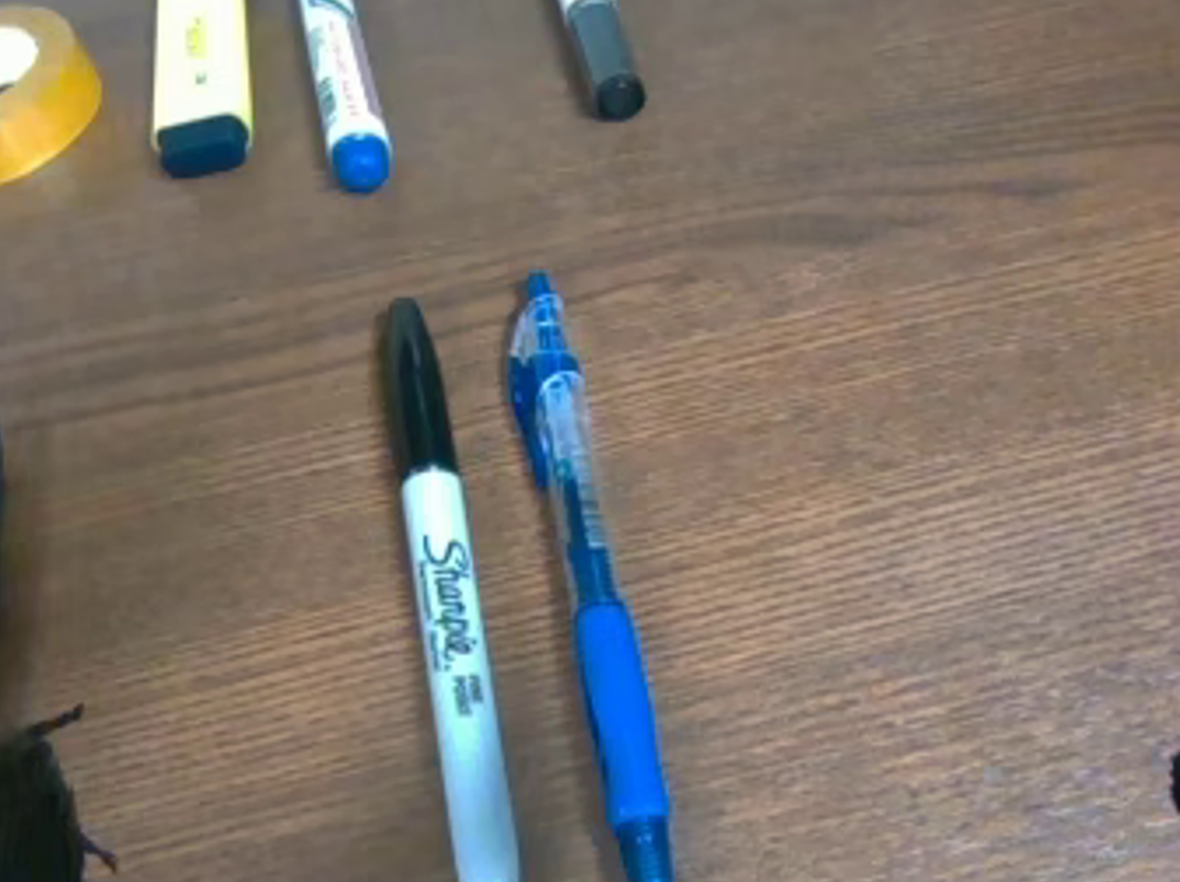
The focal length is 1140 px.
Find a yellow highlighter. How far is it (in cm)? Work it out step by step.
Location: (201, 78)
Opposite edges: (155, 36), (246, 36)
Apparent size = 246 − 155 = 91 px
Physical size ≈ 2.6 cm
Distance = focal length × physical size ÷ apparent size = 1140 × 2.6 ÷ 91 = 32.6 cm
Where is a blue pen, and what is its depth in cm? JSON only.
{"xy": [544, 369], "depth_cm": 25.1}
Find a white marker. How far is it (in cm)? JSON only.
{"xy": [474, 761], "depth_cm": 20.0}
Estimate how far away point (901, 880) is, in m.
0.193
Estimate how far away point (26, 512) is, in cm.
24.8
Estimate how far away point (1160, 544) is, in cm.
22.6
